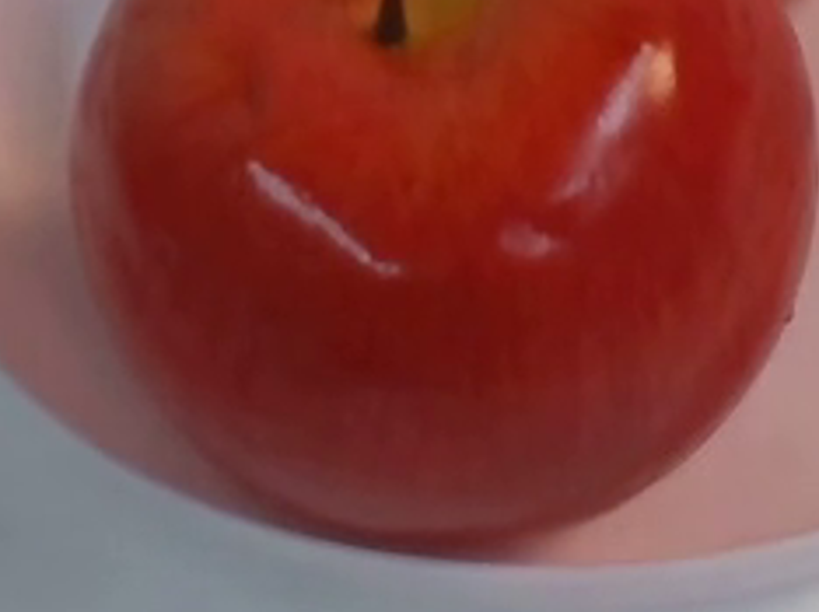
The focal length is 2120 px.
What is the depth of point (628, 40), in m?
0.213
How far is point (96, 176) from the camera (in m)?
0.227
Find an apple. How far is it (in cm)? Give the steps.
Position in the image: (442, 138)
Edges: (71, 171), (813, 171)
Size in pixels = 813 - 71 = 742 px
Physical size ≈ 8.0 cm
Depth = focal length × physical size / size in pixels = 2120 × 8.0 / 742 = 22.9 cm
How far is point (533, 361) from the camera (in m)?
0.209
